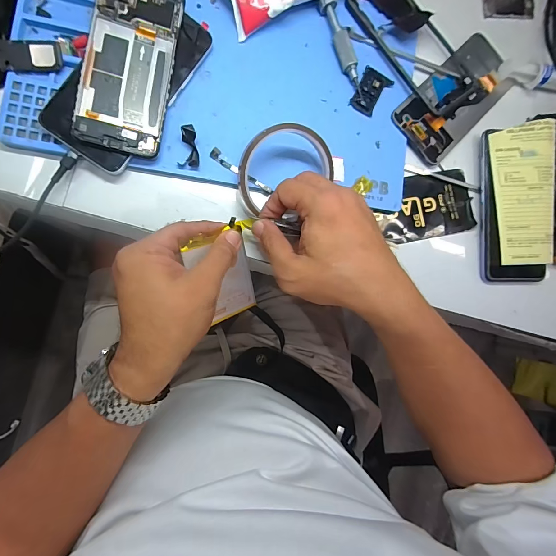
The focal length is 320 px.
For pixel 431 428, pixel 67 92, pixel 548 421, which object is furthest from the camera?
pixel 548 421

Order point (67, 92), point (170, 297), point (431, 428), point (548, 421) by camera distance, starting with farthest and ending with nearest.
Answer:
1. point (548, 421)
2. point (431, 428)
3. point (67, 92)
4. point (170, 297)

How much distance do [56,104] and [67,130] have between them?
23mm

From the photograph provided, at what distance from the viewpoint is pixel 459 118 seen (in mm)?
356

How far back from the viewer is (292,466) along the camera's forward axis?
0.278 meters

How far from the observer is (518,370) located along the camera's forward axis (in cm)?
125.8

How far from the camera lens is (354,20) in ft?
1.086

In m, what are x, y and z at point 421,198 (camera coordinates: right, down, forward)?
(0.154, -0.086, 0.349)

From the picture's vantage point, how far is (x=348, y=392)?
0.464 metres

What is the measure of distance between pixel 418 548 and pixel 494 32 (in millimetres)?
511

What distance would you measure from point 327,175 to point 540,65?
28.6 cm

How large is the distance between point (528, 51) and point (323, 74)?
249mm

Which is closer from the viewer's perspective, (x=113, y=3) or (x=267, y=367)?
(x=113, y=3)

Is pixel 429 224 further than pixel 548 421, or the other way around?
pixel 548 421

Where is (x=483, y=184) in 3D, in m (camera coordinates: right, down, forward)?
(0.220, -0.101, 0.349)

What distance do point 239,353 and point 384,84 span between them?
0.380 m

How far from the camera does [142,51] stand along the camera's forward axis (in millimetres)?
276

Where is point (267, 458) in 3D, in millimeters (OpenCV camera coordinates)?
(-10, 158, 282)

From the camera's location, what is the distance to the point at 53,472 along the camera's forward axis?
8.91 inches

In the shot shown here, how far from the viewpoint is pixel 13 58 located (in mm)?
264

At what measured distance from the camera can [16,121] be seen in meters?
0.266

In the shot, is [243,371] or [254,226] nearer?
[254,226]

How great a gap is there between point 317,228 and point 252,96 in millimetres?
174
